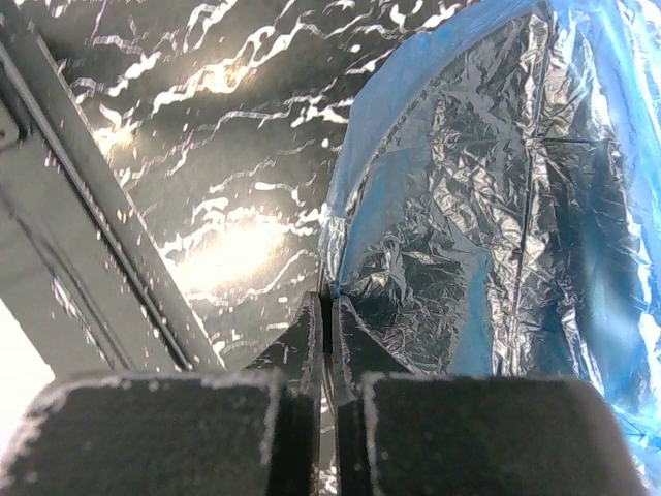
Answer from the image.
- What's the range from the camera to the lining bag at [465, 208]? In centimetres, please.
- The depth is 17.5 cm.
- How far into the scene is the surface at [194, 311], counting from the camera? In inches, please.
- Maybe 16.6 in.
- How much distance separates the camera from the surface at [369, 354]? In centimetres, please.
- Roughly 9.0 cm from the viewpoint.
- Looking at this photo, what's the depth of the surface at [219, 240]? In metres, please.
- About 0.406 m.
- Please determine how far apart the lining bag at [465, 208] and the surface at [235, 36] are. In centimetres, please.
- 30.1 cm
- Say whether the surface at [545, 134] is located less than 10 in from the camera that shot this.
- Yes
